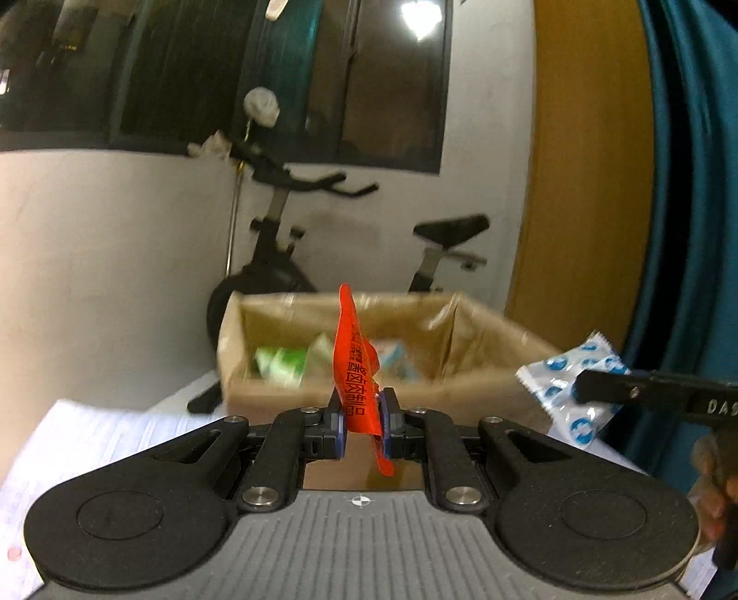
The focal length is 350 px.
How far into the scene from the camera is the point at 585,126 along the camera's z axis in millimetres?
543

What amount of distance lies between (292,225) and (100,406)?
42.86 inches

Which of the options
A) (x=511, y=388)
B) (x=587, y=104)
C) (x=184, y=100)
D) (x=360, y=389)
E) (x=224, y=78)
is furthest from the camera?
(x=224, y=78)

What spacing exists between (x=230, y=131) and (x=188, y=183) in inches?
18.81

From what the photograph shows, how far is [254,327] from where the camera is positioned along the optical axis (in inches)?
14.88

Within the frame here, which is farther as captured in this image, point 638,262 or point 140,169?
point 140,169

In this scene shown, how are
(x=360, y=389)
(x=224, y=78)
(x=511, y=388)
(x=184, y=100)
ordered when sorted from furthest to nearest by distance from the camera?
1. (x=224, y=78)
2. (x=184, y=100)
3. (x=511, y=388)
4. (x=360, y=389)

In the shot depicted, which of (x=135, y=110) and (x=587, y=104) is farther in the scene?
(x=135, y=110)

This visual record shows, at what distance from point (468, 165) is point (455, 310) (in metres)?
0.987

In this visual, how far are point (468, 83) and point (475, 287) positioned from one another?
2.696 ft

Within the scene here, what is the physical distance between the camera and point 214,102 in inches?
52.21

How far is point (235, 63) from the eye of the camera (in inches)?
53.40

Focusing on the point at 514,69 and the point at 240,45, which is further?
the point at 240,45

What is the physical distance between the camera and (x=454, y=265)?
4.249 ft

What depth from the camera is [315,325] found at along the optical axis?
39.0 cm

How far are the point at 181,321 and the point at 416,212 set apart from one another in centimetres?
104.3

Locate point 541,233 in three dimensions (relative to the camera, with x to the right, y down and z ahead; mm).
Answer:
(374, -174, 645)

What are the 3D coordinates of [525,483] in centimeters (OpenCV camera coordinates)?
(3.4, 3.5, 6.2)

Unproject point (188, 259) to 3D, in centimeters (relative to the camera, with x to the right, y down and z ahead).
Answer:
(-71.3, -23.8, 130.1)

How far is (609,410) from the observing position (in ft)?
0.618

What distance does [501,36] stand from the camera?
0.974m

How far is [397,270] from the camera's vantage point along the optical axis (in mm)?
1377

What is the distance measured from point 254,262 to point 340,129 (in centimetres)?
74.8
